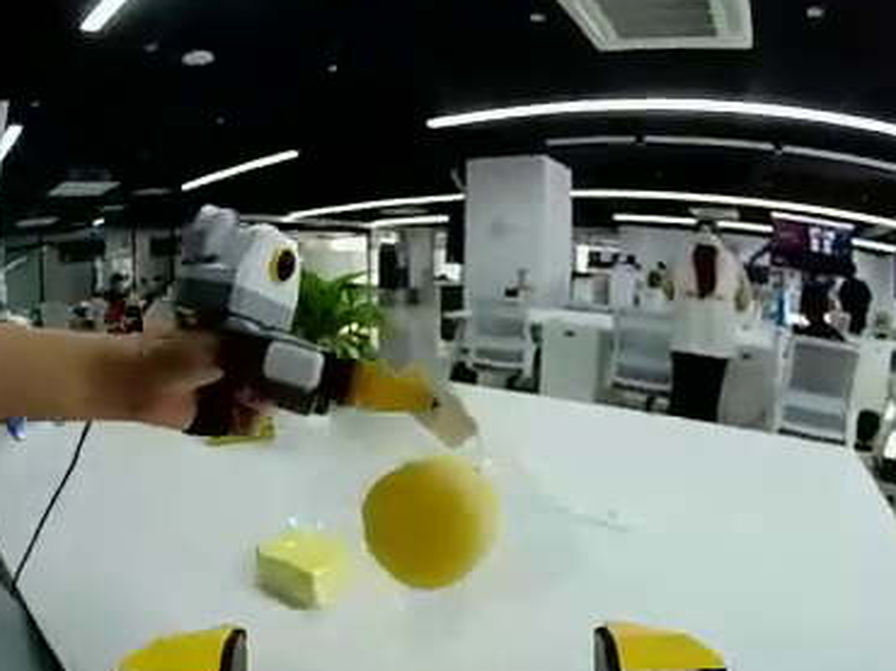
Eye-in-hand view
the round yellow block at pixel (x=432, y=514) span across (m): 0.074
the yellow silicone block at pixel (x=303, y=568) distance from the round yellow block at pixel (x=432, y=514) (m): 0.251
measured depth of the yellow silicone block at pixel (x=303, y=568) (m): 0.467
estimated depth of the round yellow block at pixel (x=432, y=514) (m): 0.268
